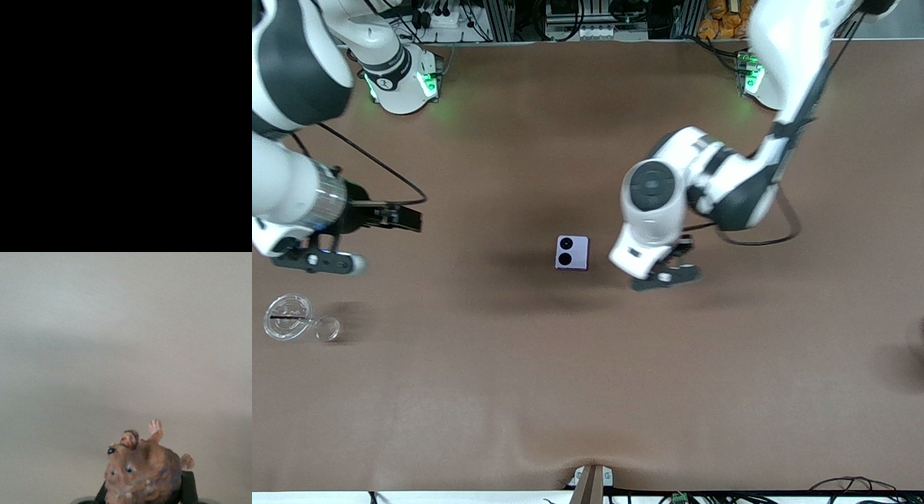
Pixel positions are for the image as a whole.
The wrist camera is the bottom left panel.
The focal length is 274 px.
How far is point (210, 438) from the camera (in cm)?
31.5
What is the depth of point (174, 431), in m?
0.32
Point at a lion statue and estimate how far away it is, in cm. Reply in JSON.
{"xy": [144, 479], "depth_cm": 10.9}
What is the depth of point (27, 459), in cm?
35.7
